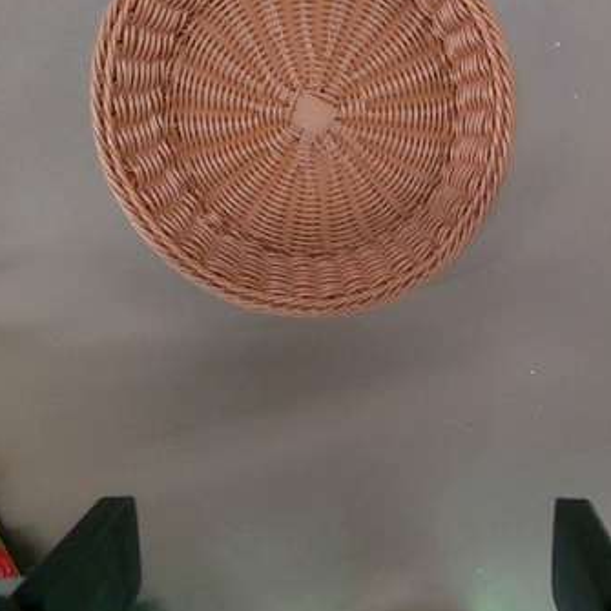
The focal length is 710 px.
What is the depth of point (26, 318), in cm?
57.3
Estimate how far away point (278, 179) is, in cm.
54.3
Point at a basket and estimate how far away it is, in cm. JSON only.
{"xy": [303, 73], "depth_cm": 52.0}
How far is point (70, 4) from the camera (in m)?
0.51
